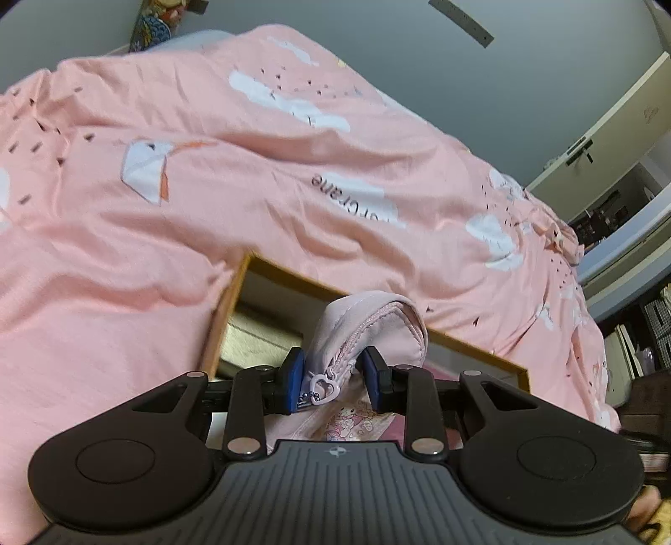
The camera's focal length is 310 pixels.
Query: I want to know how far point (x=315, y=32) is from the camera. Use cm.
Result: 129cm.
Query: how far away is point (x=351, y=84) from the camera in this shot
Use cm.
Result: 72cm.
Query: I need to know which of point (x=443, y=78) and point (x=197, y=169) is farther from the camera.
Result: Point (x=443, y=78).
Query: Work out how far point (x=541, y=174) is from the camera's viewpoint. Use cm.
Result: 161cm.
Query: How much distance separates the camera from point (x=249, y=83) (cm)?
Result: 42cm.
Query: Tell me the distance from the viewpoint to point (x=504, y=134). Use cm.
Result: 161cm.
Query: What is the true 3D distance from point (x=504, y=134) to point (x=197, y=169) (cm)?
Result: 196cm.
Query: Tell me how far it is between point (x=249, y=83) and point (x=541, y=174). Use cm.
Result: 191cm.
